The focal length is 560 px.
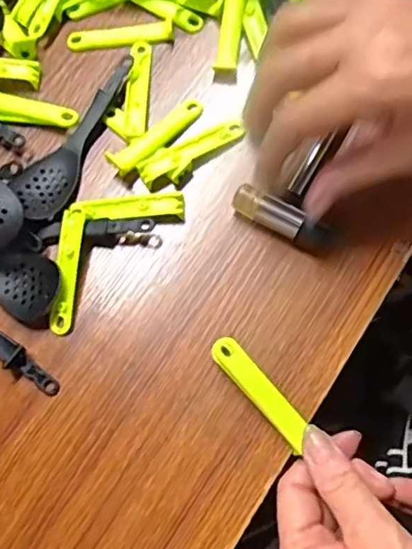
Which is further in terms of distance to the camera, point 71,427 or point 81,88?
point 81,88

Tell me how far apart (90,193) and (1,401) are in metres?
0.142

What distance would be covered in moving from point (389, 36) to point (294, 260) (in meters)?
0.139

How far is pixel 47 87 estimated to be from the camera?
399 mm

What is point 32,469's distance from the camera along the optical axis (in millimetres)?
325

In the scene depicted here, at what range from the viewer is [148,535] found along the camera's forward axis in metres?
0.310

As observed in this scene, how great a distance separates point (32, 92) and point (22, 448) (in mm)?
241

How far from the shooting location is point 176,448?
12.69 inches

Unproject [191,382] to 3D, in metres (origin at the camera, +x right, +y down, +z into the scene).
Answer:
(-0.008, 0.064, 0.333)

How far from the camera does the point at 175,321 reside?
1.129ft

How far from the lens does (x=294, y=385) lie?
0.329 meters

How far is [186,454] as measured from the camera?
1.052 feet

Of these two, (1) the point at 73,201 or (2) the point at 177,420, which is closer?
(2) the point at 177,420

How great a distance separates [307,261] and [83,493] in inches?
7.47

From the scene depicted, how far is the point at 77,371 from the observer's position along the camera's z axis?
339 millimetres

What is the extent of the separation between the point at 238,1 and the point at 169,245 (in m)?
0.179

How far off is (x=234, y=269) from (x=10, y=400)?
0.157 m

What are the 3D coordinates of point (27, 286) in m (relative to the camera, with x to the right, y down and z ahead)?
(-0.112, 0.008, 0.351)

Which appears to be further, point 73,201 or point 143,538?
point 73,201

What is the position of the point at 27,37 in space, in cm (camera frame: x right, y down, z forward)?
(-12.6, -16.7, 39.3)

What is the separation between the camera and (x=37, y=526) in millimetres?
318

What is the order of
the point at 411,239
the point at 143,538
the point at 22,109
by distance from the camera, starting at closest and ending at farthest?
1. the point at 143,538
2. the point at 411,239
3. the point at 22,109

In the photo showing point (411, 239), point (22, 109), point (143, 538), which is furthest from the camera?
point (22, 109)
